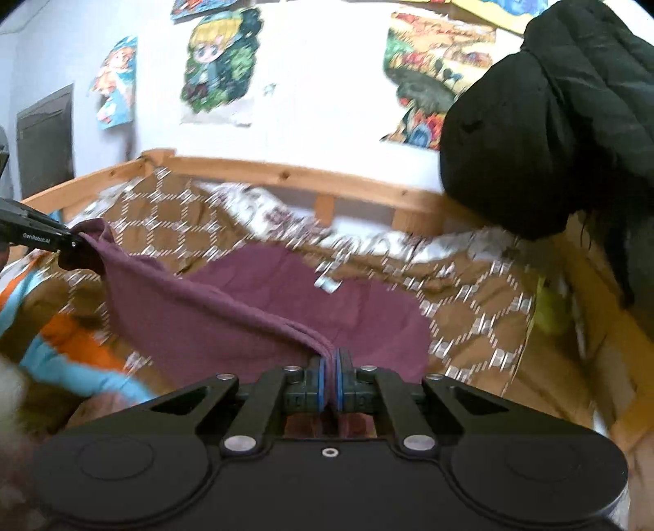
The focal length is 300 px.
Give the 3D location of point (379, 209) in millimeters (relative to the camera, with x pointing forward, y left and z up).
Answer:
(712, -115, 174)

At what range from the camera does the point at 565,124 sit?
0.263 m

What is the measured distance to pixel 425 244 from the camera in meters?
0.617

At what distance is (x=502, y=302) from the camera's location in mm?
415

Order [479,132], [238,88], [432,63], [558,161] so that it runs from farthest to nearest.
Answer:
[238,88], [432,63], [479,132], [558,161]

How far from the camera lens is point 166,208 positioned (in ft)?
1.911

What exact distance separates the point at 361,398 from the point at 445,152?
0.455 metres

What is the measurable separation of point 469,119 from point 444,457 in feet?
1.481

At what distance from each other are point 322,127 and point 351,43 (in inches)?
9.27

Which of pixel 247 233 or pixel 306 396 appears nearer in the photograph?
pixel 306 396

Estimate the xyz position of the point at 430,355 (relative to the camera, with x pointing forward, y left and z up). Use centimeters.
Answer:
(40.3, -13.8, -10.2)

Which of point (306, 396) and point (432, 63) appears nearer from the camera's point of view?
point (306, 396)

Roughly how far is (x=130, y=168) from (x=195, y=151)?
20.5 cm

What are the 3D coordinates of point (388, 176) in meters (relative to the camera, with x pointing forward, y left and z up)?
(0.710, -0.139, 0.258)

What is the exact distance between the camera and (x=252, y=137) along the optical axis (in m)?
0.737

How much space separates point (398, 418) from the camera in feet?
0.212

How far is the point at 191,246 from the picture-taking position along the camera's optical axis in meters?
0.581

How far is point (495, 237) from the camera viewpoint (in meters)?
0.530

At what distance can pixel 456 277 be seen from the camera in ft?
1.567

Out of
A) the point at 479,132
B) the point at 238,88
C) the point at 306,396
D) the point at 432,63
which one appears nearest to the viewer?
the point at 306,396

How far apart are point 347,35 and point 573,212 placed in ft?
2.061

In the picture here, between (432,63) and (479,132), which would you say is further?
(432,63)

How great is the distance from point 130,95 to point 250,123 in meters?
0.479
